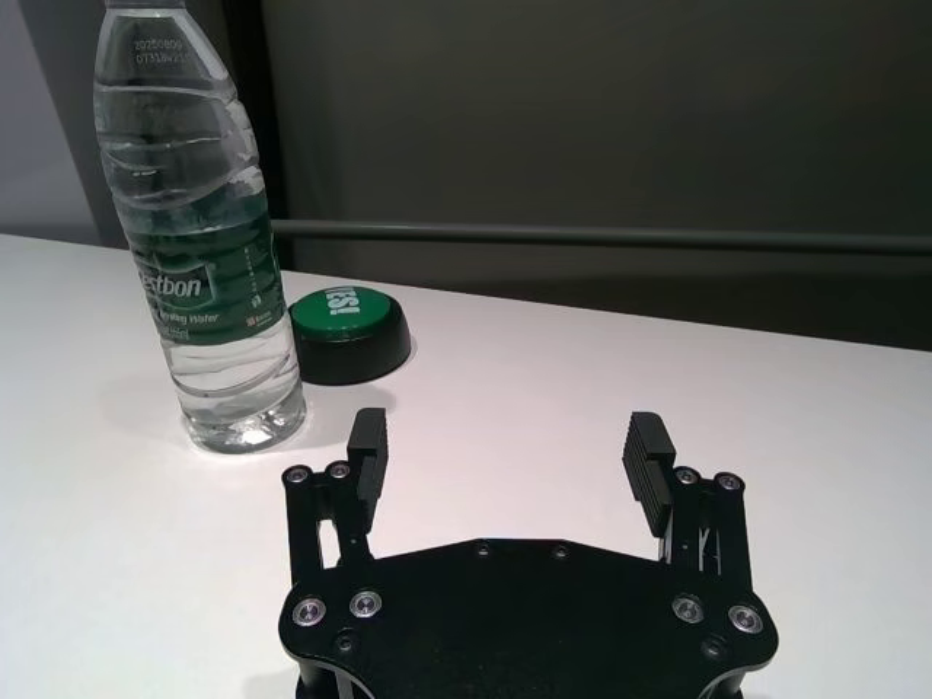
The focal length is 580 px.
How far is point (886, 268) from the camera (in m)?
0.845
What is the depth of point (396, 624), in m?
0.097
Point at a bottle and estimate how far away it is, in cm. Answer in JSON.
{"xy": [176, 139], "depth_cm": 21.3}
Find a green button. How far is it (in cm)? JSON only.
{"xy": [341, 312], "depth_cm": 35.2}
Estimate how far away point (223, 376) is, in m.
0.265
